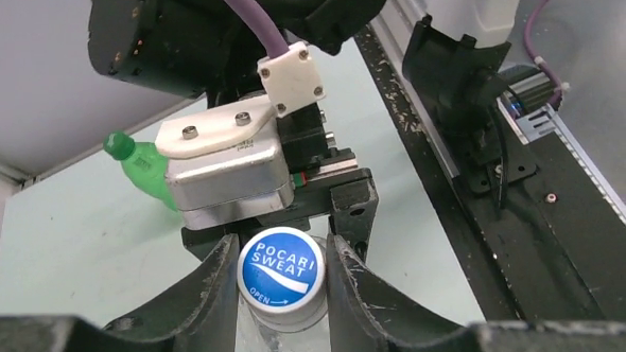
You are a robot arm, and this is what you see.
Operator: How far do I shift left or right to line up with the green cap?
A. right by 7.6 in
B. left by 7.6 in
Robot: B
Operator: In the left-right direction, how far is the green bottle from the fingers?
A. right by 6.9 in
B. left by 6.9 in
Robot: B
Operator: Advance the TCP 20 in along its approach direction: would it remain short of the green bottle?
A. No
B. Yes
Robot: A
